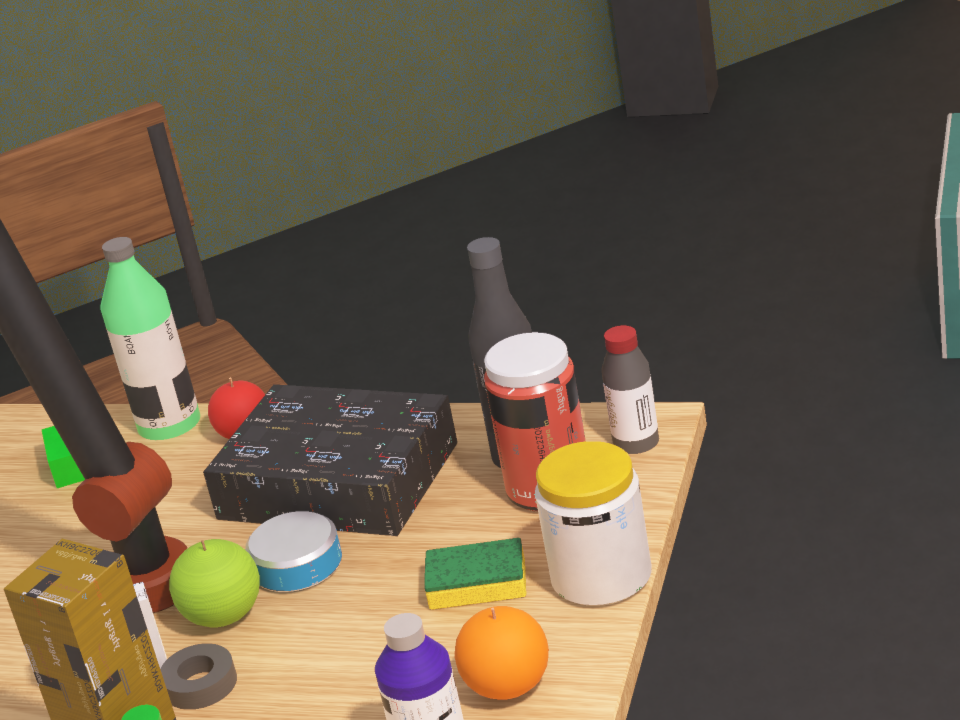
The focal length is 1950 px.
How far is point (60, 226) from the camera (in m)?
3.043
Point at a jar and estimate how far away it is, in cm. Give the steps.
Location: (531, 407)
Opposite edges: (494, 429), (580, 413)
Apparent span = sqrt((580 - 494)^2 + (429 - 413)^2) = 87 px
Actual span: about 7.9 cm
Depth = focal length * actual span / apparent span = 1950 * 7.9 / 87 = 177.1 cm
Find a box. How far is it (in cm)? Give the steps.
Location: (333, 457)
Opposite edges: (218, 453), (442, 466)
Apparent span = sqrt((442 - 218)^2 + (466 - 453)^2) = 224 px
Actual span: about 21.6 cm
Depth = focal length * actual span / apparent span = 1950 * 21.6 / 224 = 188.0 cm
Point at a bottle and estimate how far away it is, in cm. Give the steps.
Location: (629, 392)
Opposite edges: (618, 326), (638, 453)
Apparent span = sqrt((638 - 618)^2 + (453 - 326)^2) = 129 px
Actual span: about 12.8 cm
Depth = focal length * actual span / apparent span = 1950 * 12.8 / 129 = 193.5 cm
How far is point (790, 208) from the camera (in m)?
4.228
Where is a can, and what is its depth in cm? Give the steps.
Location: (295, 551)
Opposite edges: (256, 564), (337, 537)
Apparent span = sqrt((337 - 256)^2 + (564 - 537)^2) = 85 px
Actual span: about 7.7 cm
Depth = focal length * actual span / apparent span = 1950 * 7.7 / 85 = 176.6 cm
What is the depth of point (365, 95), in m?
4.513
